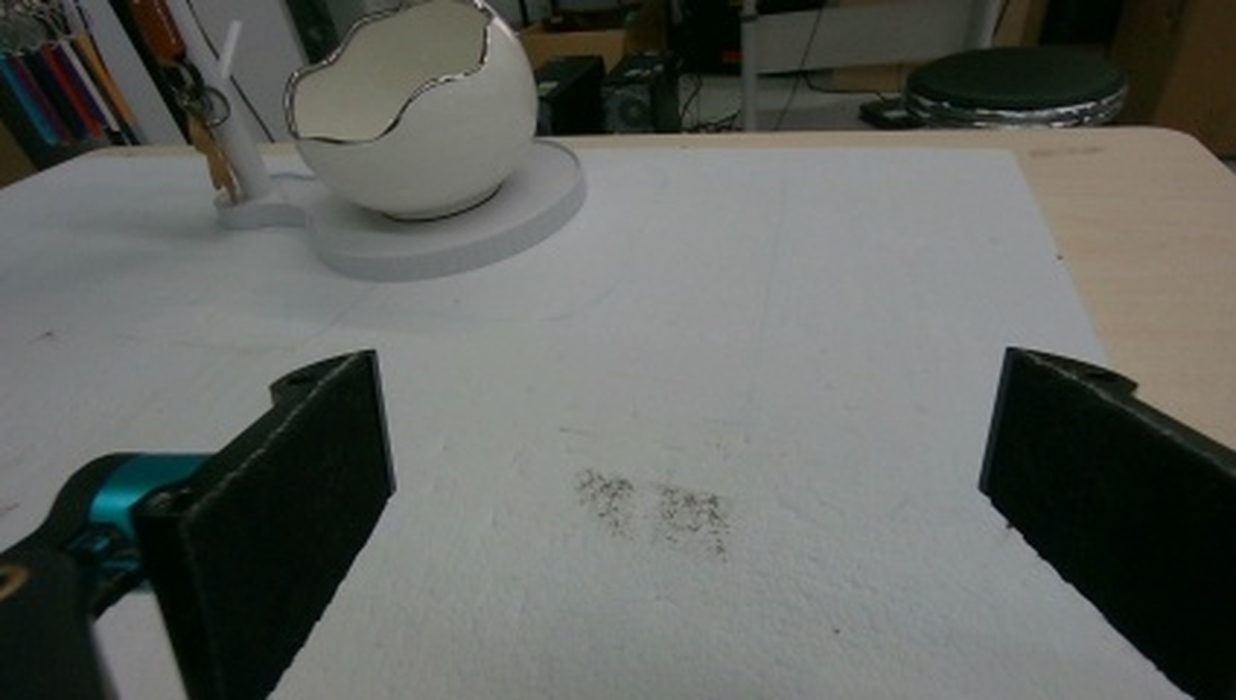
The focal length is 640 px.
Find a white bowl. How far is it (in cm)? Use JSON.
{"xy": [415, 106], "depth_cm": 29.4}
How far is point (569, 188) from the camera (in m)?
0.367
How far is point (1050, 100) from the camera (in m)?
0.911
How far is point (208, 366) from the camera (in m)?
0.293
